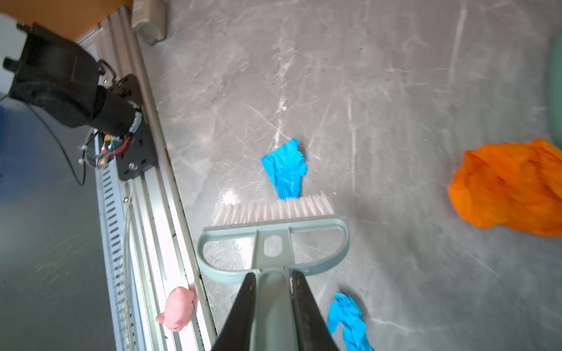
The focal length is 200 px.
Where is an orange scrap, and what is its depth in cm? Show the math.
Location: (506, 185)
Edges: (505, 142), (505, 225)
Apparent size = 225 - 142 = 83 px
Real size: about 8.0 cm
Distance from the camera = focal length * real size / apparent size = 200 * 8.0 / 83 = 19.3 cm
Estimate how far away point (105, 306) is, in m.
0.28
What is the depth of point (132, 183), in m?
0.33
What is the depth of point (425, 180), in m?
0.23
